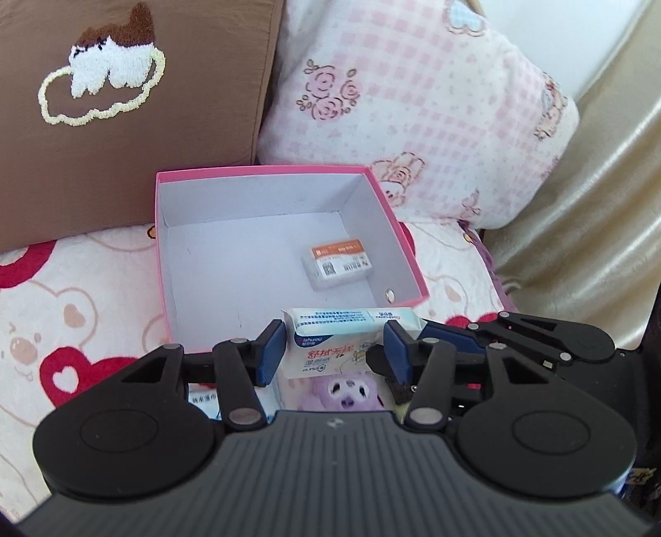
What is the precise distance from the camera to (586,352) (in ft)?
0.42

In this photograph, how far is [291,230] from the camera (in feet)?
1.50

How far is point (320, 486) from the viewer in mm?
42

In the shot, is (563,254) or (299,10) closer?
(299,10)

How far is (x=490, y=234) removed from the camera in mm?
886

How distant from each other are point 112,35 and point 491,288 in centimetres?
70.8

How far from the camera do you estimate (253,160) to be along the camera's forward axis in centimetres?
39.1

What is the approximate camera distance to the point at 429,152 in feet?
1.47

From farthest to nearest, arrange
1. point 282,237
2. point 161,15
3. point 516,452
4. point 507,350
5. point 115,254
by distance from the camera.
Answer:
1. point 282,237
2. point 115,254
3. point 161,15
4. point 507,350
5. point 516,452

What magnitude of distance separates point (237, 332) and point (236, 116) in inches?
10.05

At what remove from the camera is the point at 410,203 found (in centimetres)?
52.3

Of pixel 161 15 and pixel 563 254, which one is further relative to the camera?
pixel 563 254

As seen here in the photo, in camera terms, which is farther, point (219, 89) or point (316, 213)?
point (316, 213)

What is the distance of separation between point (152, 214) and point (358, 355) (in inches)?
13.48

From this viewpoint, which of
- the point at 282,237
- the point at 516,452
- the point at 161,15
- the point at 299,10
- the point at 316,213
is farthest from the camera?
the point at 316,213

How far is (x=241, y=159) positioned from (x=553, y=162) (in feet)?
2.11

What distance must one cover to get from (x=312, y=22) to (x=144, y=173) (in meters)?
0.26

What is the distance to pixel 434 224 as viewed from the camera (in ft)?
1.93

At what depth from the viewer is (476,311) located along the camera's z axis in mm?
512

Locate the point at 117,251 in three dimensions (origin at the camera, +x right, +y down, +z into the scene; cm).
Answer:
(-28.5, -0.4, 33.6)

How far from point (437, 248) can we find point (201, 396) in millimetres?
462

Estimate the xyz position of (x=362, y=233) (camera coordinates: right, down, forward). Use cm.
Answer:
(4.3, -3.2, 46.3)

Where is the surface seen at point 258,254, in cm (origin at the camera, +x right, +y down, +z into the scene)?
(-10.3, 0.0, 41.8)
